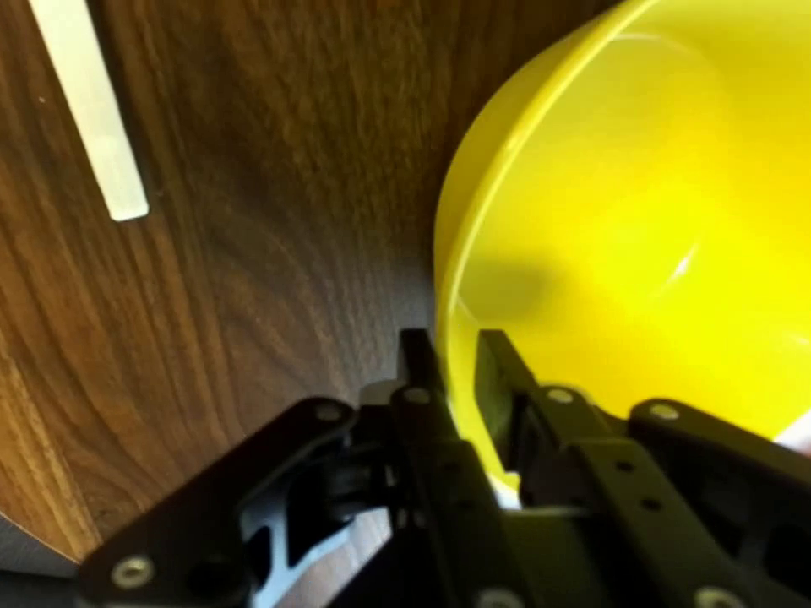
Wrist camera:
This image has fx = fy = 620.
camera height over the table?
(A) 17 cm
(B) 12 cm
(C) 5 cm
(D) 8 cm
(A) 17 cm
